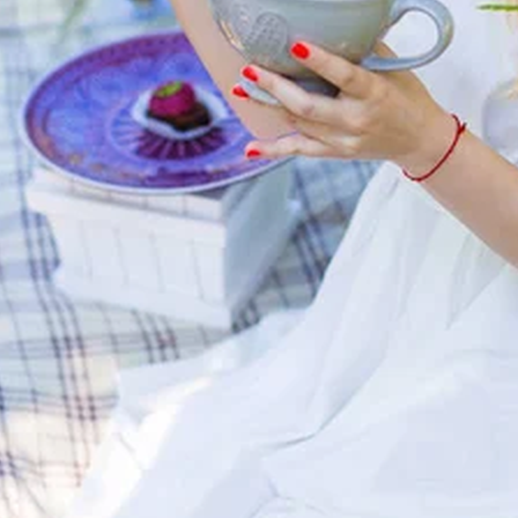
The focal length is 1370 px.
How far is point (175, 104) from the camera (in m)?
2.500
